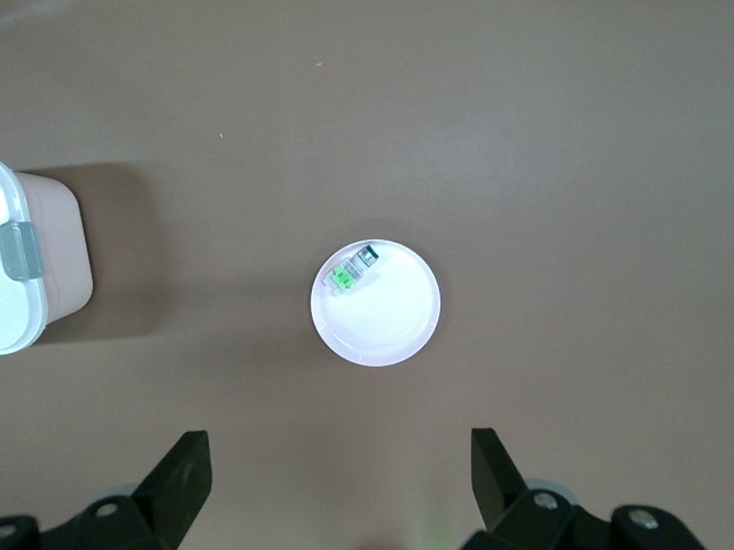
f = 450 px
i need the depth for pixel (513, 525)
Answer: I'd estimate 9.6 cm.
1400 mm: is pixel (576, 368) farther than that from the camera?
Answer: no
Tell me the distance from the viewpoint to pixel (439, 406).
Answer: Pixel (439, 406) sits about 67.2 cm away.
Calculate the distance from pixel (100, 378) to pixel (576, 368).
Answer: approx 72.6 cm
